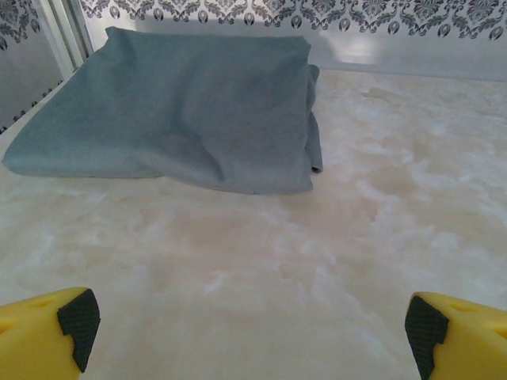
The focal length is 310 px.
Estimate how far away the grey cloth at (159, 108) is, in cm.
25.9
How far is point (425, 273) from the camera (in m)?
0.188
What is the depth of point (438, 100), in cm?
33.8
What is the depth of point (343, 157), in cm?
26.6
